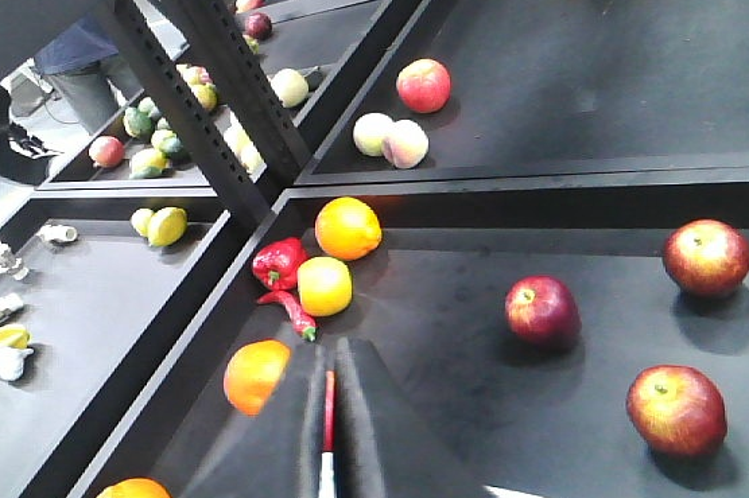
- Which sits closer to the camera, the bright red apple at (423, 84) or the dark red apple at (543, 316), in this frame?
- The dark red apple
- Let me know whether the dark red apple at (543, 316) exceeds 5 inches in width.
- No
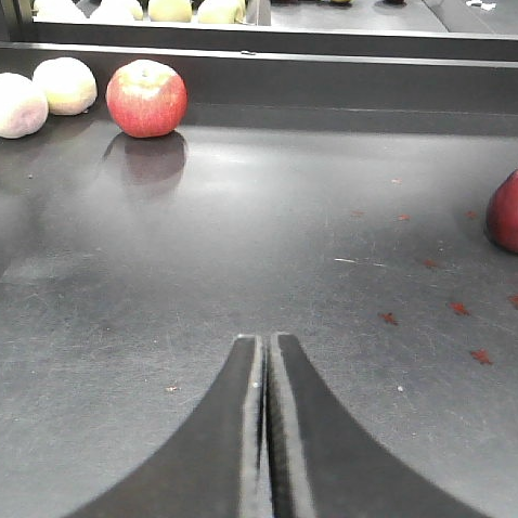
- Which sits closer to the camera, the bright red apple at (146, 92) or the tray at (98, 262), in this frame?
- The tray
